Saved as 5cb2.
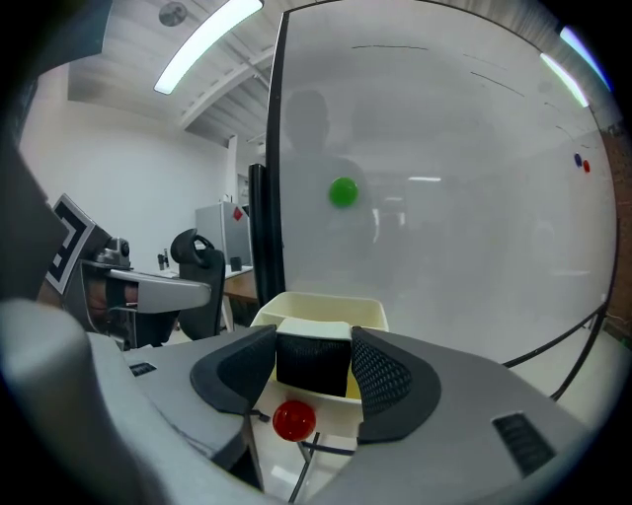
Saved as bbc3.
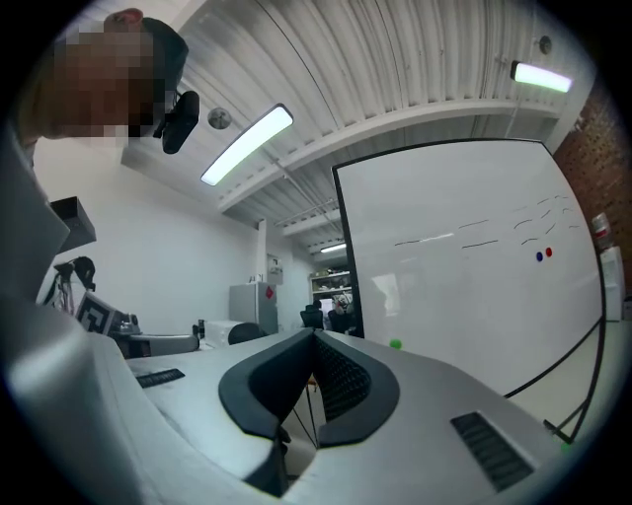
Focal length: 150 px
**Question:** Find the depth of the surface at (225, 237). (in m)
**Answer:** 2.51

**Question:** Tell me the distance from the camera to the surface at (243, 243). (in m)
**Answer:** 2.85

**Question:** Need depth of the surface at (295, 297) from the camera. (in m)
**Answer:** 3.60

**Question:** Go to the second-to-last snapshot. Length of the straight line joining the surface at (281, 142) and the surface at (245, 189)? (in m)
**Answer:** 2.95

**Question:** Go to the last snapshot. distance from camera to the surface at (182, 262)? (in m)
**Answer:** 1.75

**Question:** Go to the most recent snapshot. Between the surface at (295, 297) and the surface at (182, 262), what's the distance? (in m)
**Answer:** 2.54

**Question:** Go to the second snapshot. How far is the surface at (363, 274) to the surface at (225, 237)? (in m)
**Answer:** 2.79

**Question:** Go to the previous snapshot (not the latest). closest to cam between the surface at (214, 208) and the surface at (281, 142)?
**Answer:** surface at (281, 142)

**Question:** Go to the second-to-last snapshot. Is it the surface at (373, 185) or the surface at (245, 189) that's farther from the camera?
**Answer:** surface at (245, 189)

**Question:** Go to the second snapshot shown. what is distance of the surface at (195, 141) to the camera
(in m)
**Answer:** 1.32

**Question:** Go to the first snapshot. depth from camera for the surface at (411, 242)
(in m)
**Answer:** 0.14

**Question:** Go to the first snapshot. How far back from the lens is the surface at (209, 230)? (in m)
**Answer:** 1.82

